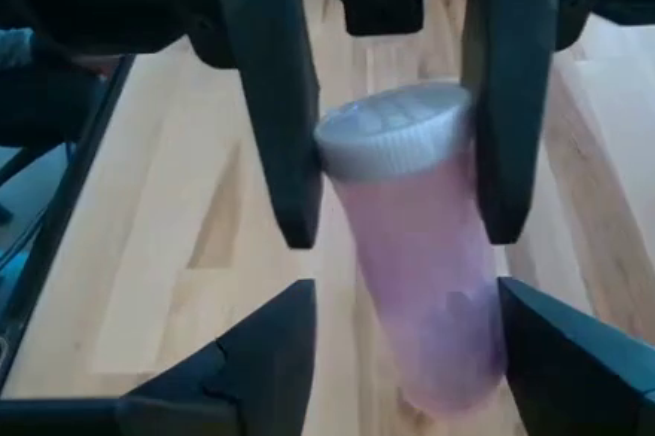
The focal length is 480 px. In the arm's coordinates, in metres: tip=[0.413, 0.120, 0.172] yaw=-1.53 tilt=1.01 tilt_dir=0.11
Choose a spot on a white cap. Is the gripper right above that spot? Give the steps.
White cap: at (396, 133)
Going straight down, the gripper lands at: (413, 295)
Offset right in the image ≈ 0.000 m
Offset up in the image ≈ 0.005 m
Image right, in the arm's axes = (cos(yaw), sin(yaw)) = (cos(-1.53), sin(-1.53)) = (0.041, -0.999)
Image up, in the arm's axes = (-sin(yaw), cos(yaw)) = (0.999, 0.041)
Move = offset right × image right + offset up × image up = 0.000 × (0.041, -0.999) + 0.005 × (0.999, 0.041) = (0.005, 0.000) m
New position = tip + move = (0.413, 0.120) + (0.005, 0.000) = (0.418, 0.120) m
Length of the move = √(0.005² + 0.000²) = 0.005 m
Lined up (within 0.02 m)? 0.005 < 0.02, so yes
